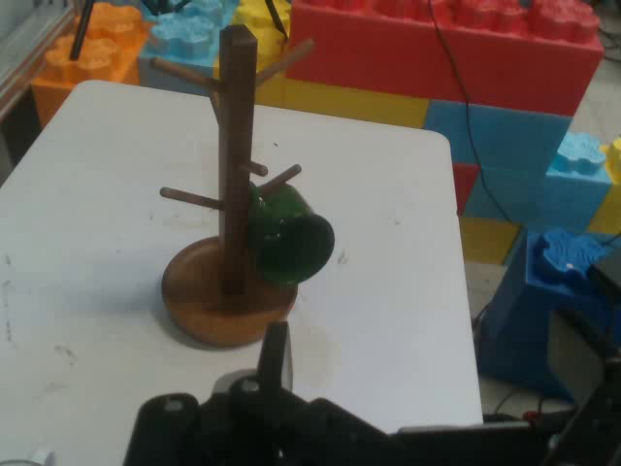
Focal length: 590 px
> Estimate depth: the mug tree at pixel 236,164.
The depth is 51.7 cm.
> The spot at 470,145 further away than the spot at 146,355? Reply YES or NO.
YES.
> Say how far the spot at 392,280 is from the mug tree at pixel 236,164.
About 28.3 cm.
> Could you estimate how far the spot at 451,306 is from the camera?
69.6 cm from the camera.
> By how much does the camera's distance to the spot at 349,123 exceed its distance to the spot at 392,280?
Something like 22.1 cm.
